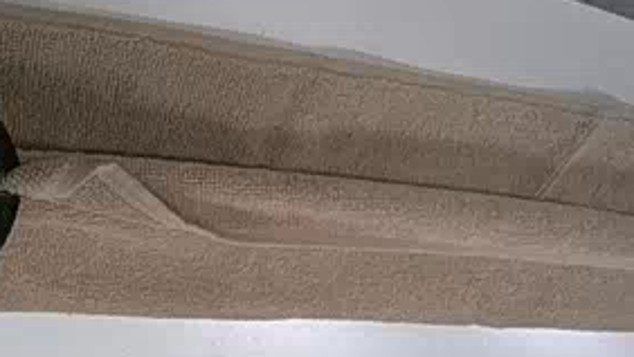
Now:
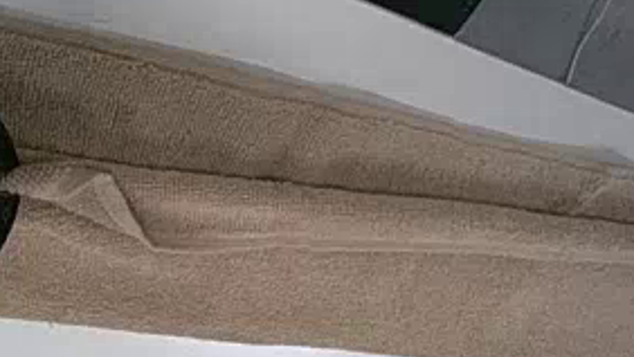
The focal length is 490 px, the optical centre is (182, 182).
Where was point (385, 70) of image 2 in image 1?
[378, 26]
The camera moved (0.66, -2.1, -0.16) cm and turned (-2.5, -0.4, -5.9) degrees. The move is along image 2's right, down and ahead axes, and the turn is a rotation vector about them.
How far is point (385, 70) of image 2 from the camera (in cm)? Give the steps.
Same point in image 1: (378, 26)
Lens distortion: small
With the camera's turn undone = (378, 26) rotated by (2.5, 0.4, 5.9) degrees = (401, 23)
Shift in y = 23 - 70 = -47 px
Pixels from centre = 23 - 182 = -159 px
Depth = (focal length * move down - pixels from centre * move ahead) / shift = (490 * (-2.1) - (-159) * (-0.16)) / (-47) = (-1029 - 25.44) / (-47) = -1054.44 / (-47) = 22.4 cm
